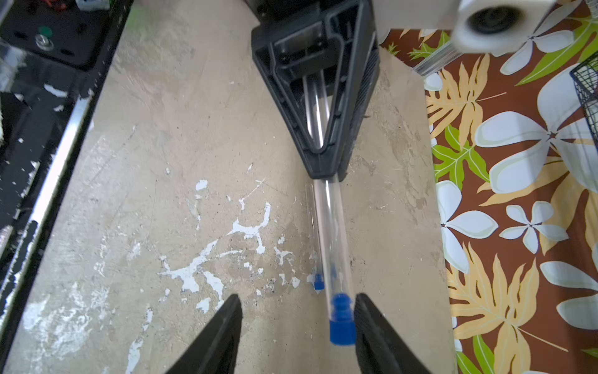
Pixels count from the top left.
fingertips → the test tube at (327, 187):
2 inches
shift to point the jaws at the blue stopper at (343, 334):
1 inch right / 1 inch down
